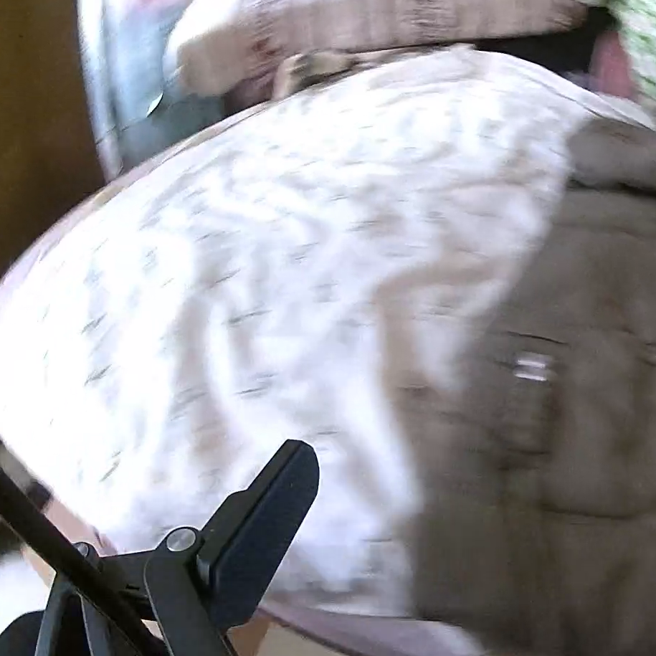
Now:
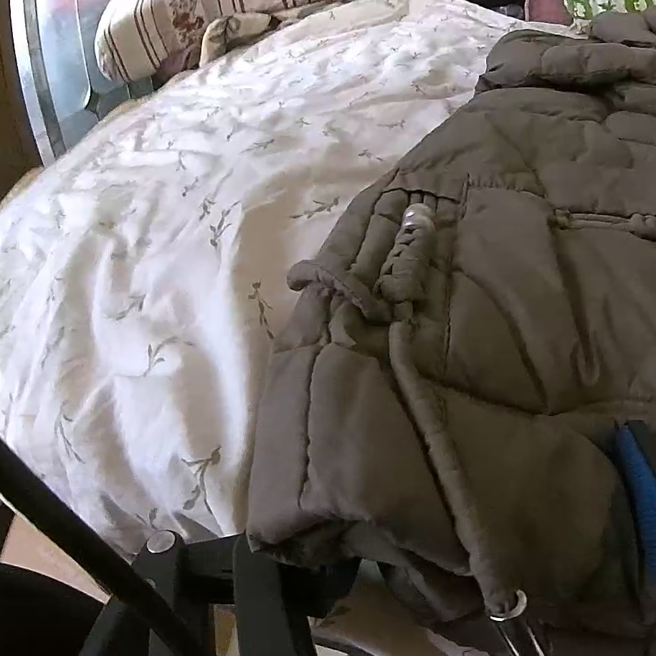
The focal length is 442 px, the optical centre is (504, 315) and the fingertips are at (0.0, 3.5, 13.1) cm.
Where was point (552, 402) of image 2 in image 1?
[635, 511]
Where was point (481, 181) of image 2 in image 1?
[581, 323]
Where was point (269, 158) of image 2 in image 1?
[381, 244]
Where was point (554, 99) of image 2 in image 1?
[634, 212]
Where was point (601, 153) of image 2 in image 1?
out of view
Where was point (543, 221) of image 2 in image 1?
[631, 361]
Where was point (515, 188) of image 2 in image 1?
[608, 327]
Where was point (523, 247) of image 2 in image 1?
[617, 392]
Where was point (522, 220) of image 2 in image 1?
[616, 364]
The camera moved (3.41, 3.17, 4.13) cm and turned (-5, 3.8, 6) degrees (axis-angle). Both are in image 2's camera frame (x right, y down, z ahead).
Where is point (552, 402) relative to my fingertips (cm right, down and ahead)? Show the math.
In image 1: (635, 511)
Lens distortion: too large to triangulate
Depth by eye ≈ 11.3 cm
Right of the camera = (x - centre x) × depth / focal length = (552 - 504) × 11.3 / 442 = 1.2 cm
Down from the camera = (y - centre y) × depth / focal length = (402 - 315) × 11.3 / 442 = 2.2 cm
From the fingertips = (right, down, depth) - fingertips = (1.2, 2.2, 11.3) - (0.0, 3.5, 13.1) = (1.2, -1.3, -1.8) cm
Would closing now pinch that exact spot? maybe
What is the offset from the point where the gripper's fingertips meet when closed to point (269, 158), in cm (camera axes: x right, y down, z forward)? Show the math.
In image 1: (381, 244)
Lens distortion: too large to triangulate
Depth by eye ≈ 21.9 cm
Right of the camera ≈ -13.7 cm
Down from the camera ≈ -9.2 cm
From the fingertips = (right, down, depth) - fingertips = (-13.7, -9.2, 21.9) - (0.0, 3.5, 13.1) = (-13.7, -12.7, 8.8) cm
Would closing now pinch that exact spot? no
